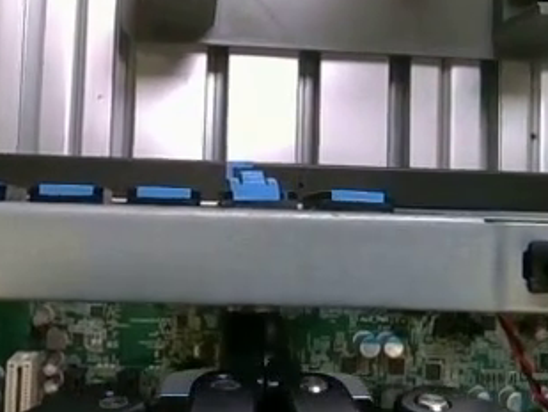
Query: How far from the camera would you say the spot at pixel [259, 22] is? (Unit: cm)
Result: Roughly 29.2 centimetres from the viewpoint.
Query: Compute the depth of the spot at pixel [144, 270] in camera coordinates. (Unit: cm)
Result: Its depth is about 12.2 centimetres.
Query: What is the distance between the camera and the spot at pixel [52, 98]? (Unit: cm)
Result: 28.3 centimetres, roughly.
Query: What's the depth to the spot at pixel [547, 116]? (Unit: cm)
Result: Its depth is about 31.7 centimetres.
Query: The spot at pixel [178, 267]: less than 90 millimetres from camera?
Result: nope
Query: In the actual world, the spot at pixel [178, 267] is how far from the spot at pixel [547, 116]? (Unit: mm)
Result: ~242 millimetres
